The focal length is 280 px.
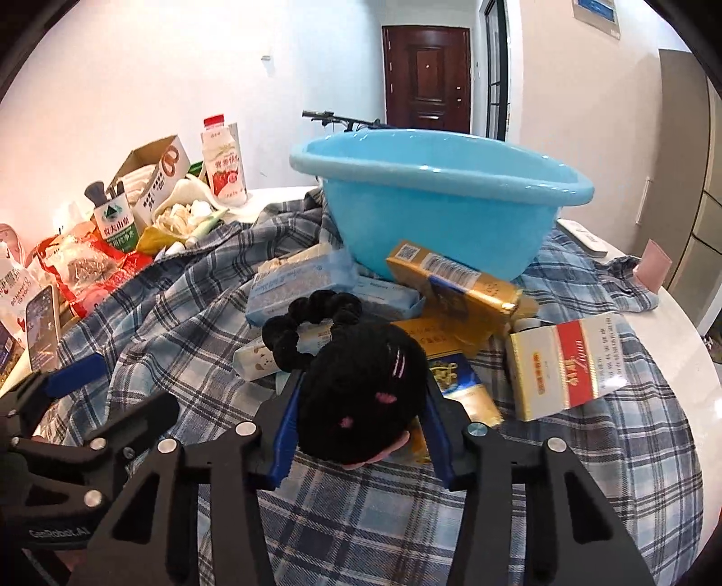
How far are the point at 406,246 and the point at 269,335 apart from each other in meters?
0.099

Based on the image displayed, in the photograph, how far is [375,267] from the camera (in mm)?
243

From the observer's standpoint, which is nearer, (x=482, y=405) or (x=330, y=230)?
(x=482, y=405)

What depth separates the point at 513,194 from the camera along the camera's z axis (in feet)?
0.406

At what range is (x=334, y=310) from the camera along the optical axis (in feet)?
0.488

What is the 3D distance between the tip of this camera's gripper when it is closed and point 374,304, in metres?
0.069

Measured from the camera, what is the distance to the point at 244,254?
267 mm

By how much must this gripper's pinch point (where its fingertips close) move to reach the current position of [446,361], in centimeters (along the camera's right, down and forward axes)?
(4.9, -0.3, 2.5)

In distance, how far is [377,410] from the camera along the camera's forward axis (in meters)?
0.096

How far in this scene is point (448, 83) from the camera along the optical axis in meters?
2.696

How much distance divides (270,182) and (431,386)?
1.437 m

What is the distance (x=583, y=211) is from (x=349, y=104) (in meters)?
2.066

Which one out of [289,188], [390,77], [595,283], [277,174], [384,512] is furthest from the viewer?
[390,77]

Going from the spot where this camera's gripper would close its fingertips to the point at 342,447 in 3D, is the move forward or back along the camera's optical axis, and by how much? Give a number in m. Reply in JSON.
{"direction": "back", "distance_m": 0.030}

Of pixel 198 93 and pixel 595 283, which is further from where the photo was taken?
pixel 198 93

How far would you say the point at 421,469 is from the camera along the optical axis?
0.428ft

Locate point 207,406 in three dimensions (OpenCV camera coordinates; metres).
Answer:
(-0.110, 0.073, 0.166)

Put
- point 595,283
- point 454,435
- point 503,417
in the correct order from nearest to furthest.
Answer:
point 454,435 < point 503,417 < point 595,283

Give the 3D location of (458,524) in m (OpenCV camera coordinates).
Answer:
(0.051, 0.116, 0.104)

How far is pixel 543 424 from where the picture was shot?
0.141 meters

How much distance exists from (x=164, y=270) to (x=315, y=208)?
0.203m

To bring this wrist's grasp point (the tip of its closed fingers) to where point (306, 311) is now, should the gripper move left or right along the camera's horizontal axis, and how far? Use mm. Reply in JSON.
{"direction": "left", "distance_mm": 32}

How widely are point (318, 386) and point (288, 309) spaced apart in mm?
84

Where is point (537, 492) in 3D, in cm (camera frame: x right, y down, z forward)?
(5.1, 5.4, 5.3)

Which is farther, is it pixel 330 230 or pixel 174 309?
pixel 330 230

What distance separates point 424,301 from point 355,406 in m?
0.107

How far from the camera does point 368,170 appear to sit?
144mm
